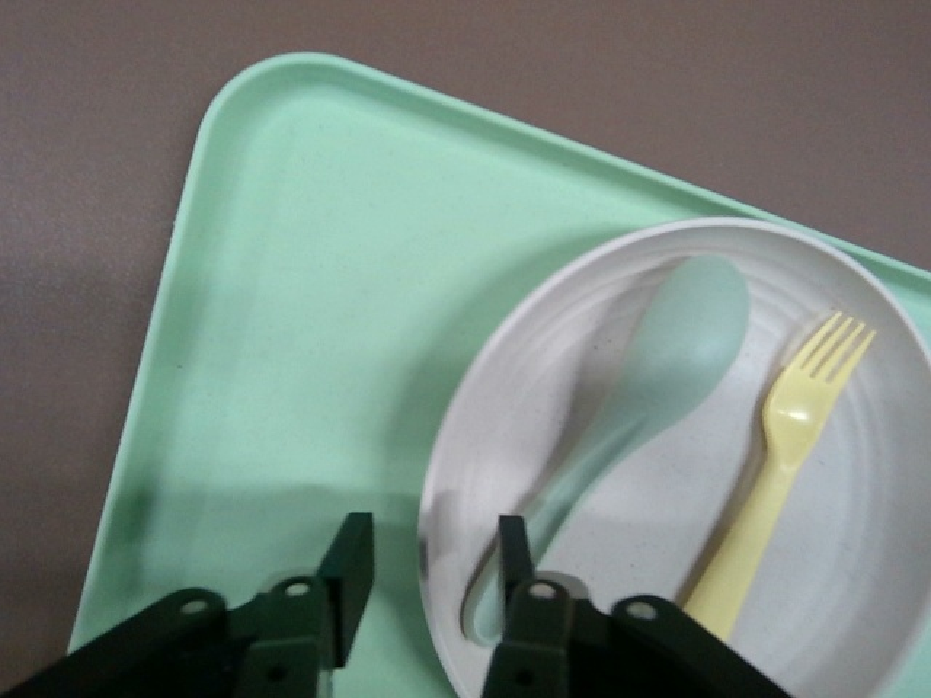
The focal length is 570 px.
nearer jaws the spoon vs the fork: spoon
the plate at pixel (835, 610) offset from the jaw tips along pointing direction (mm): 46
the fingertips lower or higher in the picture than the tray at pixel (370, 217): lower
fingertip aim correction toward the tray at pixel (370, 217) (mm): left: 21, then up: 104
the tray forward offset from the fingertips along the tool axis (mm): 23
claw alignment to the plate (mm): right: 150, then down: 39
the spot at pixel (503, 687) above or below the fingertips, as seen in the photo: below
